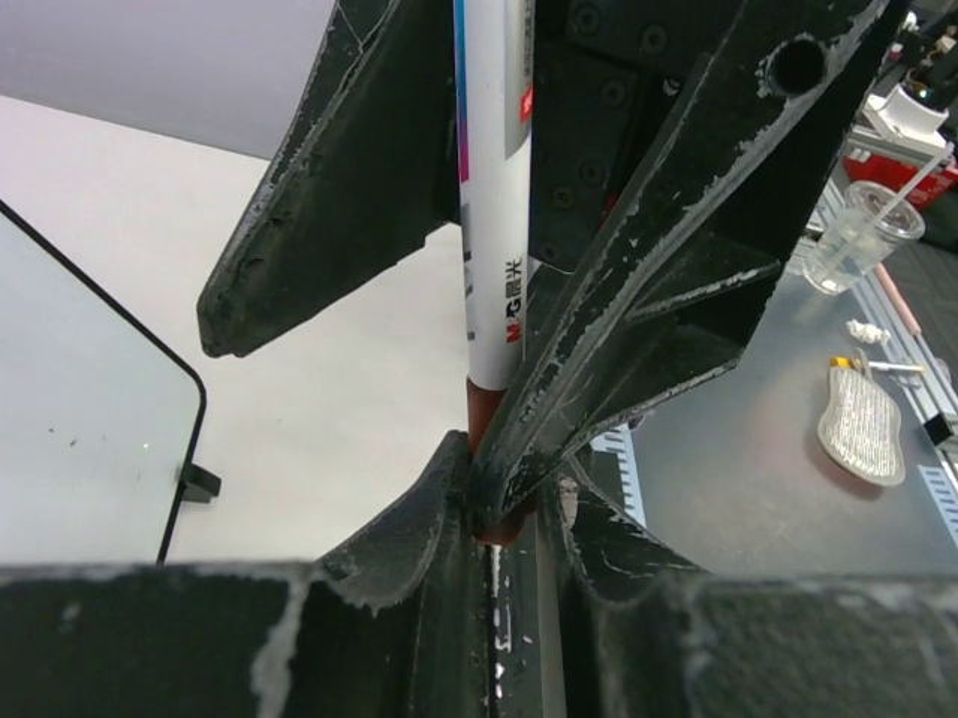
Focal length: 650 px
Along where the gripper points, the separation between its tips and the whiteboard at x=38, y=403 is 11 centimetres.
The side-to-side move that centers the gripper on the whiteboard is 23 centimetres left.
